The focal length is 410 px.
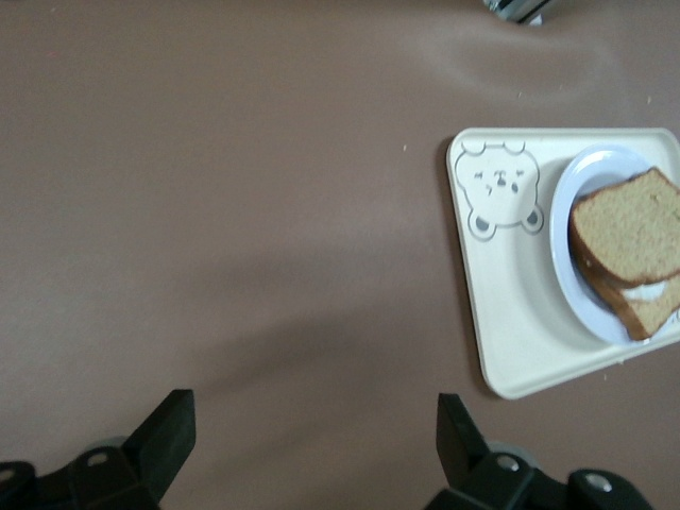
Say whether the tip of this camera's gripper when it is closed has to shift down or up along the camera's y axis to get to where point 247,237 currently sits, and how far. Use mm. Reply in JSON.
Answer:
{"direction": "up", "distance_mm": 80}

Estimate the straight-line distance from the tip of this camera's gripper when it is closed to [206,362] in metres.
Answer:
0.169

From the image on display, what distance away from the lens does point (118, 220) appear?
0.961 ft

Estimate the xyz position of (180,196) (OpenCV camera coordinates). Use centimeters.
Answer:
(-12.3, -4.8, 31.1)

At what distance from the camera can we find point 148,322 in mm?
293

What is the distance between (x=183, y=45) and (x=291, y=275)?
202 mm

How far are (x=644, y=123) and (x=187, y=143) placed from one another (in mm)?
571

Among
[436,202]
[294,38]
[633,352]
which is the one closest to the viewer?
[294,38]

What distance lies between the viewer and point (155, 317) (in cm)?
29.6

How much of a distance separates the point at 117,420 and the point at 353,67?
34.6cm

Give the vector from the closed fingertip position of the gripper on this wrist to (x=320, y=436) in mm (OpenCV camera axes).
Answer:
(-8, 81, 168)

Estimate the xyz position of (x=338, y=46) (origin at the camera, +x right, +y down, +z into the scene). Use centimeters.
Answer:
(-0.5, -19.6, 37.6)

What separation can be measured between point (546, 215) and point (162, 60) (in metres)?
0.403

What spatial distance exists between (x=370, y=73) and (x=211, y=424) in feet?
1.086

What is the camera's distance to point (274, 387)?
12.70 inches

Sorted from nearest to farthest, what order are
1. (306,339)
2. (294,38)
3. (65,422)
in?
1. (65,422)
2. (306,339)
3. (294,38)

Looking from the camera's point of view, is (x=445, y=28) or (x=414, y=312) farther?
(x=445, y=28)

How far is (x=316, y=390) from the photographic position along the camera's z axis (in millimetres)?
335

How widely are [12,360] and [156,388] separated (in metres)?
0.089

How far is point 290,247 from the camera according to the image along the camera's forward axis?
0.339m

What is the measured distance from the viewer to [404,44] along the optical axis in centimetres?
40.4

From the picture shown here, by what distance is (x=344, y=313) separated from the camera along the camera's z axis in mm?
351

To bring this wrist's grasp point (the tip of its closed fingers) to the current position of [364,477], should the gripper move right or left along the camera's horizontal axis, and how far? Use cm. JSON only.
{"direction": "right", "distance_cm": 2.8}

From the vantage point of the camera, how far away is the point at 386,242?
0.374 meters

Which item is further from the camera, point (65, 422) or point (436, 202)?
point (436, 202)

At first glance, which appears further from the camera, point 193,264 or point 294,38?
point 294,38

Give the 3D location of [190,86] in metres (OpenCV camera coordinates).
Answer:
(-0.120, -0.136, 0.322)
